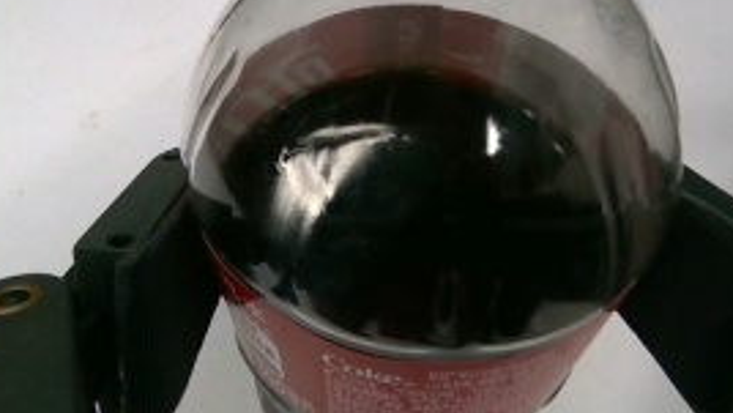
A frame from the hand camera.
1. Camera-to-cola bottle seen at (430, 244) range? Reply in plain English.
The cola bottle seen at (430, 244) sits about 6.7cm away.
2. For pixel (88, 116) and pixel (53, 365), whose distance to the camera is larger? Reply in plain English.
pixel (88, 116)
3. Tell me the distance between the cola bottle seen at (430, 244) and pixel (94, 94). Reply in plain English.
23.4cm or so.
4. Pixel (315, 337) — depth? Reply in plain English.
Maybe 7.1cm.
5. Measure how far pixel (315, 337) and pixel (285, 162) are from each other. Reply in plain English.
My estimate is 2.1cm.
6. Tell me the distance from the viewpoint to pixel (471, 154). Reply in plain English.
The camera is 6.6cm from pixel (471, 154).
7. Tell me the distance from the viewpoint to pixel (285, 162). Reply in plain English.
7.0cm.
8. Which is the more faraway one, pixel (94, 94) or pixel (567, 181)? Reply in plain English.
Pixel (94, 94) is deeper.
